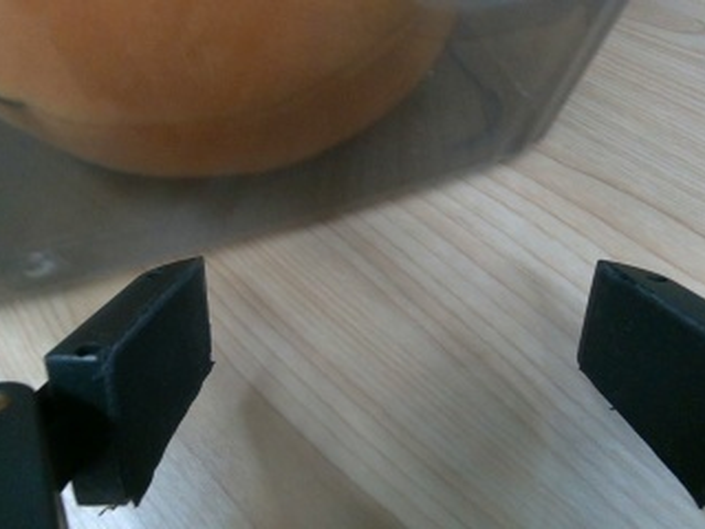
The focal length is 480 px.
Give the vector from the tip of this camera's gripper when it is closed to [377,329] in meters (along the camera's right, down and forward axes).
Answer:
(-0.001, 0.010, 0.010)

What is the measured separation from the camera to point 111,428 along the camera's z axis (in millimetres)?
61

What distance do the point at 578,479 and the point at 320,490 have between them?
56 mm

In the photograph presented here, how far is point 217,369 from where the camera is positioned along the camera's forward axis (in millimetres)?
118

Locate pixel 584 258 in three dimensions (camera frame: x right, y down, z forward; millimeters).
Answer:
(64, -2, 133)

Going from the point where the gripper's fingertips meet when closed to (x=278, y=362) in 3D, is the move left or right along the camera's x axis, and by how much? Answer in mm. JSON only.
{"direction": "left", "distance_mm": 26}

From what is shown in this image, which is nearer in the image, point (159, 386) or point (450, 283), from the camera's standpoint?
point (159, 386)

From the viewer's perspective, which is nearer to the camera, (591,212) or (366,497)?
(366,497)

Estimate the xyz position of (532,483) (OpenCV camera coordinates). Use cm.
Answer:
(3.9, 4.8, 10.4)

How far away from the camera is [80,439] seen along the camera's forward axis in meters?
0.062

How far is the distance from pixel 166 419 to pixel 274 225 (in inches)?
2.87

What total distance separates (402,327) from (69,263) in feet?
0.291

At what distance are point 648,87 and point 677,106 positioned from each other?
0.040ft

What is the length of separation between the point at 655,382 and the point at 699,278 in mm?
76

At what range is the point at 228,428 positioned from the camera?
0.111 meters

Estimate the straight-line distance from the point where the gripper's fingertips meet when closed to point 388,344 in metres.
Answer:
0.016

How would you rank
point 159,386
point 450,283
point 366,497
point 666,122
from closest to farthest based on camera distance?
point 159,386 < point 366,497 < point 450,283 < point 666,122

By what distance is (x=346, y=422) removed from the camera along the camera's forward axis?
0.111 meters

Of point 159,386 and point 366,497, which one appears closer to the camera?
point 159,386

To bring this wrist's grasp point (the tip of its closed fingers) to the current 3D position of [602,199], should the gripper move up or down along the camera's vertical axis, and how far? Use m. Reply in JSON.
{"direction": "up", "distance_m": 0.026}

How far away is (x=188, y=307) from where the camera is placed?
0.270 ft

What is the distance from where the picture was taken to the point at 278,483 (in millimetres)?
105

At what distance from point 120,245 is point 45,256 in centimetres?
2.4

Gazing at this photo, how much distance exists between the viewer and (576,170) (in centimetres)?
14.9

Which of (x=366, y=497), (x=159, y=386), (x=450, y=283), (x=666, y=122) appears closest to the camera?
(x=159, y=386)

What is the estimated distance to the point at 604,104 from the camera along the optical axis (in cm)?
16.5

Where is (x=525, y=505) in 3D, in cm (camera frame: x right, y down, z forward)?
(3.7, 5.2, 10.2)
